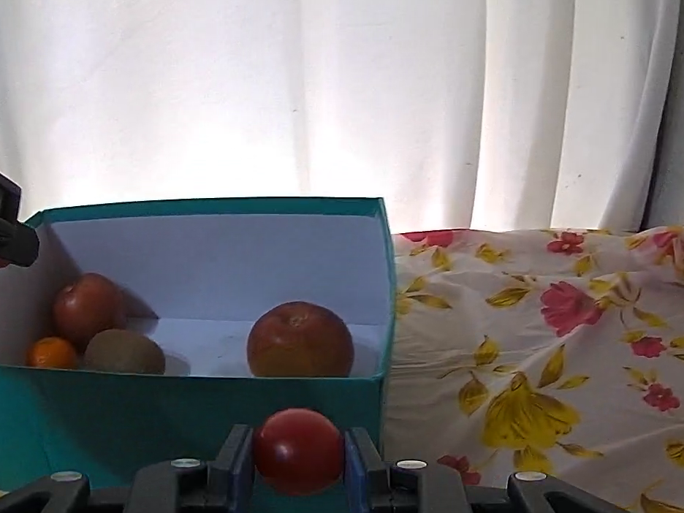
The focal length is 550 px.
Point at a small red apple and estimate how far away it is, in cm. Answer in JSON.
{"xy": [297, 337], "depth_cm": 34.4}
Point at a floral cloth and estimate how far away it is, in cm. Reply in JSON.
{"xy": [635, 370], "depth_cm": 36.3}
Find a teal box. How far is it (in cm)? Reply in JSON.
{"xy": [200, 271], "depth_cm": 43.5}
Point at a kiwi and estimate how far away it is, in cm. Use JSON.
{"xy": [115, 350], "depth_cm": 37.6}
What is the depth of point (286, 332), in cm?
34.7
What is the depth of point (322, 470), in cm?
12.3
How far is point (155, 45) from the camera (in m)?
0.444
